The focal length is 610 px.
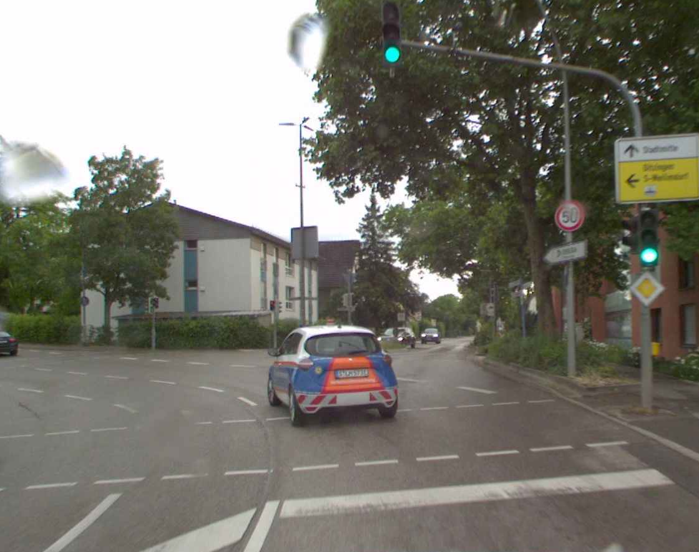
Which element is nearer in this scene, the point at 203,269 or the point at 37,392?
the point at 37,392

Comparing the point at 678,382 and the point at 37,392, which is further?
the point at 37,392

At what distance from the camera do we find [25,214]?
219 ft

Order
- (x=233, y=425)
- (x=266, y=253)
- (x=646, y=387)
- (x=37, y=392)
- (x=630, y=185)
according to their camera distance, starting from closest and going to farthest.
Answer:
1. (x=630, y=185)
2. (x=233, y=425)
3. (x=646, y=387)
4. (x=37, y=392)
5. (x=266, y=253)

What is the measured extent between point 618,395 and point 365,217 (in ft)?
184

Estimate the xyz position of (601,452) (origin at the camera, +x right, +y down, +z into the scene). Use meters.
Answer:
(2.80, 1.93, 6.28)

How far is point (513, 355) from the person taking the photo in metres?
16.8

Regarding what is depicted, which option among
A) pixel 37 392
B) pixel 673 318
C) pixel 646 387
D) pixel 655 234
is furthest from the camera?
pixel 655 234

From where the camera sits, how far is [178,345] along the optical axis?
125 feet

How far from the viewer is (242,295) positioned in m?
44.5

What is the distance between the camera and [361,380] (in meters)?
9.02

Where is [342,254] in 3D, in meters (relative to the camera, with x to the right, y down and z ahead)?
(-0.40, -2.37, 70.74)

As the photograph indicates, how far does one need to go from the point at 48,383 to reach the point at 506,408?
1485 cm

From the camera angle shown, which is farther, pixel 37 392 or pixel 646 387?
pixel 37 392

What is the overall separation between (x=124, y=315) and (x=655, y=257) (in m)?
32.2

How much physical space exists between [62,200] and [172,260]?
28.4 m

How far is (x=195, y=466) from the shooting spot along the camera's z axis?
23.1 feet

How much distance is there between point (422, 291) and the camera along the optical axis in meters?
65.7

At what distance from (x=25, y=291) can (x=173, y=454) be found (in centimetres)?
6230

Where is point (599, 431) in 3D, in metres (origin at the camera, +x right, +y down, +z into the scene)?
(3.26, 1.99, 7.38)

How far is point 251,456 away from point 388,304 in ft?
186

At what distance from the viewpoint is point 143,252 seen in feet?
140

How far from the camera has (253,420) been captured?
10.2 meters
